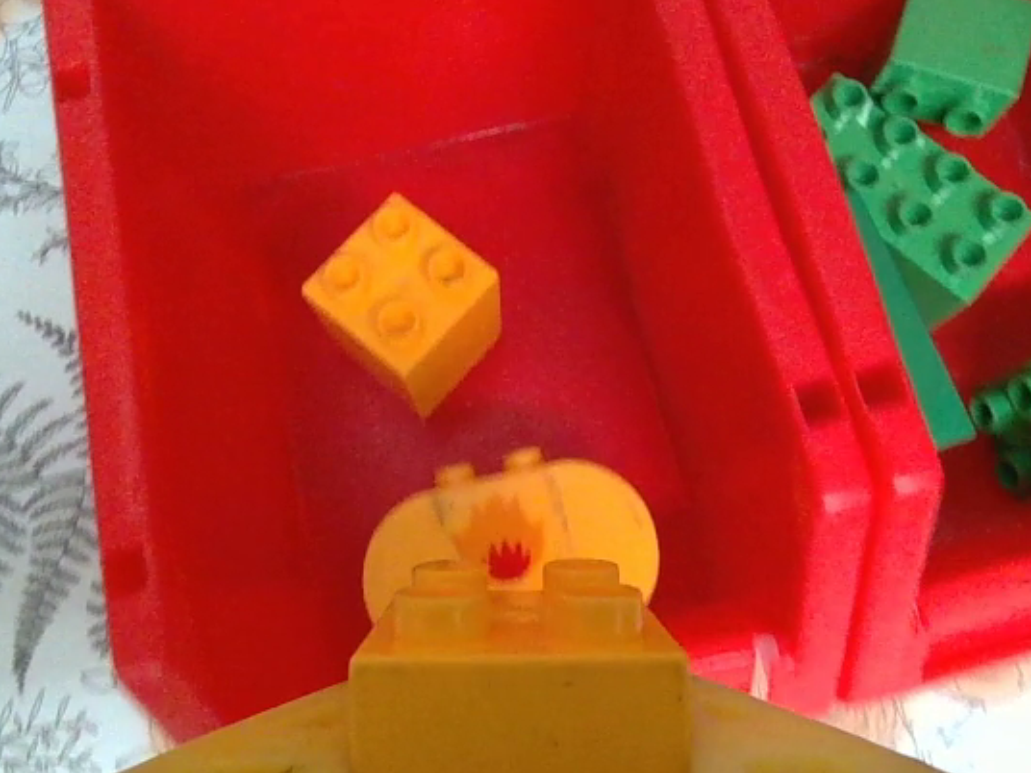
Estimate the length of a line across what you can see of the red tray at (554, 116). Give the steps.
Actual span ≈ 12.1 cm
Edges: (85, 360), (819, 328)
Apparent span = √((819 − 85)² + (360 − 328)²) = 735 px
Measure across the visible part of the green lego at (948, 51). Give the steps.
Actual span ≈ 3.2 cm
Edges: (897, 33), (1024, 78)
Apparent span = √((1024 − 897)² + (78 − 33)²) = 135 px
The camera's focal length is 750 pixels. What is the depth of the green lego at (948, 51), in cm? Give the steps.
Distance from the camera = focal length × actual span ÷ apparent span = 750 × 3.2 ÷ 135 = 17.8 cm
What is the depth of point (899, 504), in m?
0.117
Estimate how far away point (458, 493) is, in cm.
16.2
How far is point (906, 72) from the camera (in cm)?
18.4
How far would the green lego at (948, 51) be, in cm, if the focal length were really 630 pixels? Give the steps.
Distance from the camera = focal length × actual span ÷ apparent span = 630 × 3.2 ÷ 135 = 14.9 cm
